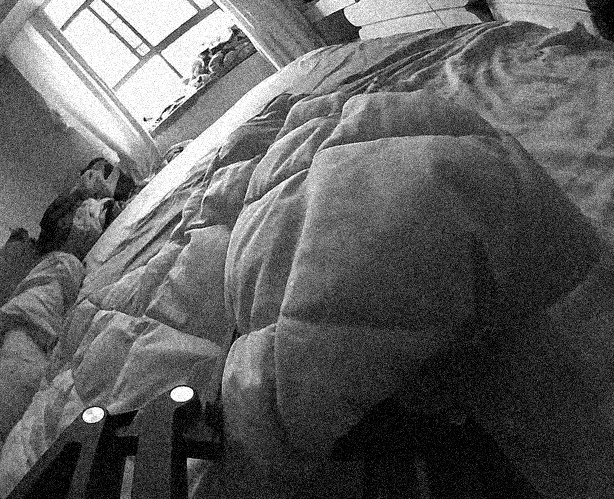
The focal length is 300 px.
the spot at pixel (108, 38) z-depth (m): 2.0
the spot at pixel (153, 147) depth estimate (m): 2.1
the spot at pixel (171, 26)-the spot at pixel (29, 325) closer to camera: spot at pixel (29, 325)
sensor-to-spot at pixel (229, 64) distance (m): 2.1
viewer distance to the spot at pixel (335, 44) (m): 2.1
